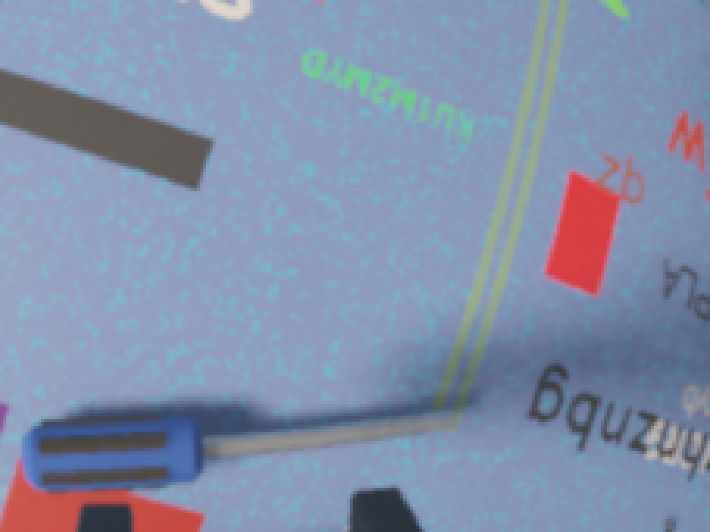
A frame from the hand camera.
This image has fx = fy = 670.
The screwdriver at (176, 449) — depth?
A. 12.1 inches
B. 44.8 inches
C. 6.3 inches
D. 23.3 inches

C.

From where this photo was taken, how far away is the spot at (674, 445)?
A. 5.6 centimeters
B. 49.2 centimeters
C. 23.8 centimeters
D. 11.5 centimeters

C.

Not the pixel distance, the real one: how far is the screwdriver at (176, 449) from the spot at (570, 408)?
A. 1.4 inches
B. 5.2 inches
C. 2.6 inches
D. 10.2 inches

B.

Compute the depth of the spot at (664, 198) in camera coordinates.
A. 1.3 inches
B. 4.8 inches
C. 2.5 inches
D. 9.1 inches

D.

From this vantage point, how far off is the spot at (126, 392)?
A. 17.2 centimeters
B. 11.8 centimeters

A.

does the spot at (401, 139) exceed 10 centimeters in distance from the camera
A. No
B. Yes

B.

